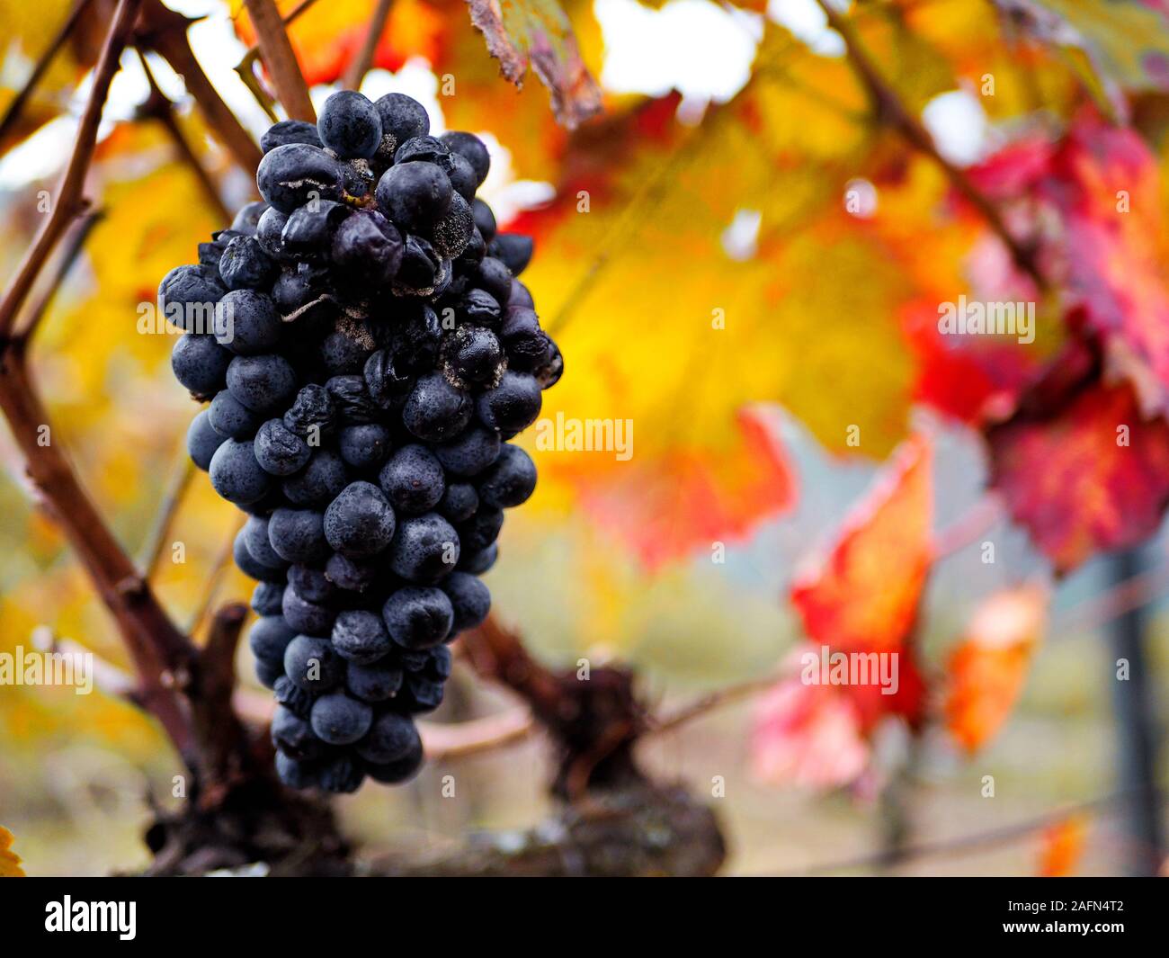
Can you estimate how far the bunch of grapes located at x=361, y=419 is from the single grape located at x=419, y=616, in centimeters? 4.3 centimetres.
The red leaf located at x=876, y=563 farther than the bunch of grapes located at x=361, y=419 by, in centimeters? 20.5 centimetres.
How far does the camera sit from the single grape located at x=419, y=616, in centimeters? 29.4 centimetres.
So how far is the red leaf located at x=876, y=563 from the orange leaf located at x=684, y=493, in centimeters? 7.9 centimetres.
